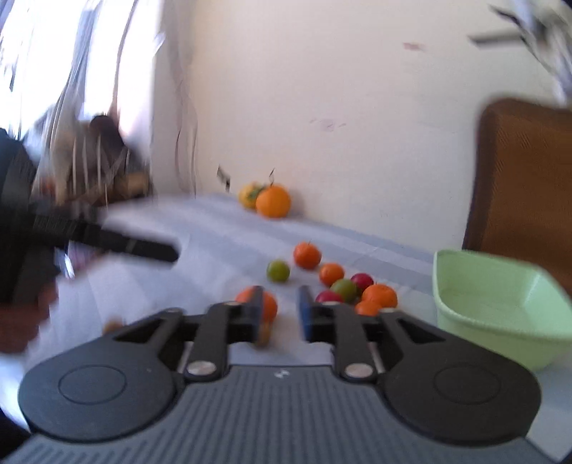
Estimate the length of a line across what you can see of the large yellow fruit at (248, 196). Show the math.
Real size ≈ 6.6 cm
Edge pixels: (244, 207), (254, 182)
Apparent size = √((254 − 244)² + (207 − 182)²) = 27 px
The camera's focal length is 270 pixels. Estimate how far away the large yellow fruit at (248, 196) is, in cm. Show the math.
Depth = focal length × real size / apparent size = 270 × 6.6 / 27 = 66.0 cm
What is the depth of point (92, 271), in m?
0.314
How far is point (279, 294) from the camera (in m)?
0.295
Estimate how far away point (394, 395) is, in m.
0.043
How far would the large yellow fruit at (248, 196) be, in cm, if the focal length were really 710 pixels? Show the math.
Depth = focal length × real size / apparent size = 710 × 6.6 / 27 = 173.6 cm
